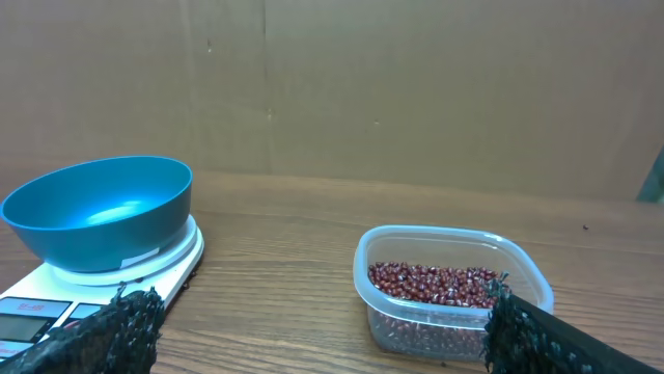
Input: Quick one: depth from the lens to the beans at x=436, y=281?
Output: 31.8 centimetres
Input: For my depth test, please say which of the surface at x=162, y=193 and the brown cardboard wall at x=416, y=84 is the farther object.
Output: the brown cardboard wall at x=416, y=84
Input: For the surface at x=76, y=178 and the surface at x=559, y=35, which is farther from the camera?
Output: the surface at x=559, y=35
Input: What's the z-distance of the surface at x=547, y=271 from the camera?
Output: 39.9 centimetres
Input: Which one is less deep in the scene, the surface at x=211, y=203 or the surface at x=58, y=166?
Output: the surface at x=211, y=203
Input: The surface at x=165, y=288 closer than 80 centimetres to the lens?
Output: yes
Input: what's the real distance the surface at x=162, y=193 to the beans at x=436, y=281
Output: 33.6 centimetres
